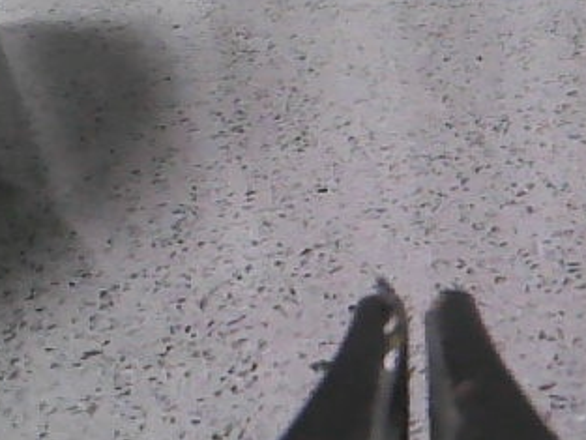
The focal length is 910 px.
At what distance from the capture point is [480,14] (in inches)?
13.19

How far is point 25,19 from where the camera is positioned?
39.5 cm

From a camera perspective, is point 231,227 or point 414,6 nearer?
point 231,227

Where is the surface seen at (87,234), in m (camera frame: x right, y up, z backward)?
(-0.055, -0.003, -0.261)

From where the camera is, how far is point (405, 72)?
30.7 centimetres

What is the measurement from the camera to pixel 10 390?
21.9 cm

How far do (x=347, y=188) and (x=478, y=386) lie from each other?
17.1 centimetres

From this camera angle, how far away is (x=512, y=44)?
0.312 m

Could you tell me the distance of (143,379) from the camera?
21.4 cm

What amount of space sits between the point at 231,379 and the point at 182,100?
13.3 cm

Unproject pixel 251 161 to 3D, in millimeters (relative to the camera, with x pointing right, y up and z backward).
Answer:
(-12, 17, -277)

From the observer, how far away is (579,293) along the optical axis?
210 mm

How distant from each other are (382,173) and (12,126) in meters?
0.133

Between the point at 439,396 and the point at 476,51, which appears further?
the point at 476,51

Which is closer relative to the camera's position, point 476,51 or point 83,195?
point 83,195

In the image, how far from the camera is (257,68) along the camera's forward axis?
32.7cm

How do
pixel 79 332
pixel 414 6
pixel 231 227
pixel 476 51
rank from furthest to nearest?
pixel 414 6 → pixel 476 51 → pixel 231 227 → pixel 79 332

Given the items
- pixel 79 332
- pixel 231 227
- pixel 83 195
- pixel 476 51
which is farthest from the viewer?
pixel 476 51

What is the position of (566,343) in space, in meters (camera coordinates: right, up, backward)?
(0.059, -0.027, -0.199)

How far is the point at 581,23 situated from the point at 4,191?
20.0 centimetres

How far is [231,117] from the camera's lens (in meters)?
0.301

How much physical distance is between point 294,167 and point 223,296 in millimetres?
55

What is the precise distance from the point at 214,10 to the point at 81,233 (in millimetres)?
146
